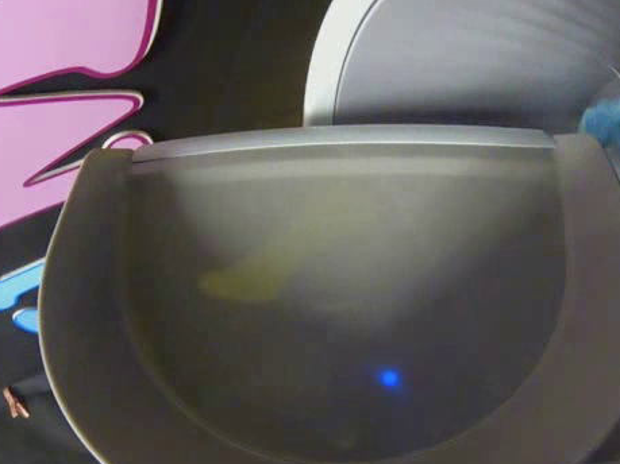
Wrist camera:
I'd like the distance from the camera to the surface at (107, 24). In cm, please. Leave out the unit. 25.1
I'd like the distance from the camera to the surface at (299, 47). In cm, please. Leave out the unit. 40.5
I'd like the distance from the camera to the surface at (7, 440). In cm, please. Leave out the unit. 100.4
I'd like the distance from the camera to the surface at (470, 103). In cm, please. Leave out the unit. 26.5
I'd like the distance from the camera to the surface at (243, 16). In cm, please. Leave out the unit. 32.0
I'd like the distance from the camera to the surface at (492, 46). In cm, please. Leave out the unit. 21.8
